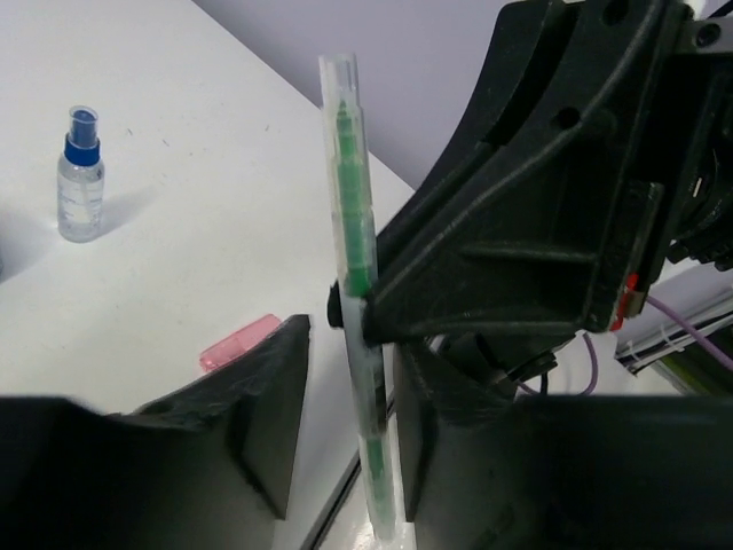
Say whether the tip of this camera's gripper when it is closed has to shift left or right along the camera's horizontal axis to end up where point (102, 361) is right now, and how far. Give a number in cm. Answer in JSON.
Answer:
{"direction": "left", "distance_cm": 19.8}

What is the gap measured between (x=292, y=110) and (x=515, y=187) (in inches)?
23.51

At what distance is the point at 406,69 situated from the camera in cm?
64.9

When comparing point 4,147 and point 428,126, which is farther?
point 428,126

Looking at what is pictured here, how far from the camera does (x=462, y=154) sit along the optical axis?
134 mm

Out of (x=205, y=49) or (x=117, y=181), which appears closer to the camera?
(x=117, y=181)

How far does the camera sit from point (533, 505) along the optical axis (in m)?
0.036

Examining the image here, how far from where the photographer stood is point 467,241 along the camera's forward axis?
123 millimetres

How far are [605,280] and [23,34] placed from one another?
0.636 m

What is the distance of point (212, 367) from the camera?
14.88 inches

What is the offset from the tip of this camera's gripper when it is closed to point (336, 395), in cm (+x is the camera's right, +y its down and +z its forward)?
(-2.3, 9.4, 27.7)

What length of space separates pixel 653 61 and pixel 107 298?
1.301 ft

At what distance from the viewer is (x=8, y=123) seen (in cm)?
42.3

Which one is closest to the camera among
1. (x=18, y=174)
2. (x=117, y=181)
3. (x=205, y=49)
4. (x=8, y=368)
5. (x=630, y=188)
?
(x=630, y=188)

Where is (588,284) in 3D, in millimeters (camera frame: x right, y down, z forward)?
(69, 2, 139)

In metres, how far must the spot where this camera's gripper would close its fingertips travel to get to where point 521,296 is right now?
0.057

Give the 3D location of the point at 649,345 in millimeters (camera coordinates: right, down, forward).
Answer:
(430, 101, 677)

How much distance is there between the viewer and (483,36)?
0.582 meters

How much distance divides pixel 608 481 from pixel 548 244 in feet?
0.390

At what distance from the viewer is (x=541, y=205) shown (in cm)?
13.5

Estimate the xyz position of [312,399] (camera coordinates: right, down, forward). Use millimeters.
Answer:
(-50, 110, 412)

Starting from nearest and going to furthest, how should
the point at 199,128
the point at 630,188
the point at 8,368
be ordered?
1. the point at 630,188
2. the point at 8,368
3. the point at 199,128

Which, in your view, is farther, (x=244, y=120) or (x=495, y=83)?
(x=244, y=120)

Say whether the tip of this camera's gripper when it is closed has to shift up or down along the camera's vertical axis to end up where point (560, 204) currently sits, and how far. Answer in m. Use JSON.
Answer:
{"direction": "up", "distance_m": 0.040}

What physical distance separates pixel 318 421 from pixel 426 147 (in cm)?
46.3

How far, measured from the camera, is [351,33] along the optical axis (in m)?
0.656

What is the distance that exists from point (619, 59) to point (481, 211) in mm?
53
